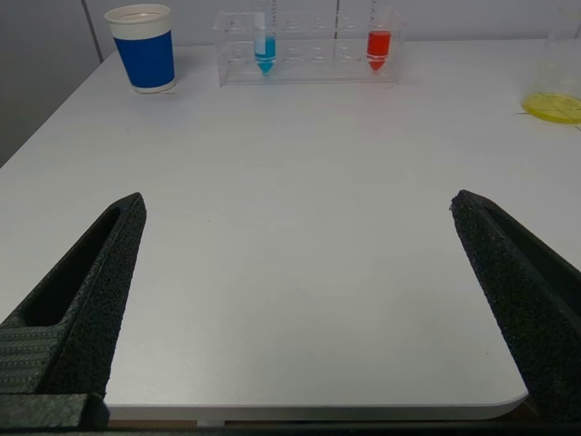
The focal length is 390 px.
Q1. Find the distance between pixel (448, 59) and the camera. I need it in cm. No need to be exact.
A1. I'd say 60 centimetres.

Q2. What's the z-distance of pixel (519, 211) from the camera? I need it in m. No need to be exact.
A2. It's roughly 0.34 metres from the lens.

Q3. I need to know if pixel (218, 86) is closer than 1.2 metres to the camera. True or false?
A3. True.

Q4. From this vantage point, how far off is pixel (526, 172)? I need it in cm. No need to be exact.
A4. Somewhere near 38 centimetres.

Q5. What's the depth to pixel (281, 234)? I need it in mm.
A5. Somewhere near 316 millimetres.

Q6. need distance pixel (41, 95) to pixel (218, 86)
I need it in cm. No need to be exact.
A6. 46 centimetres

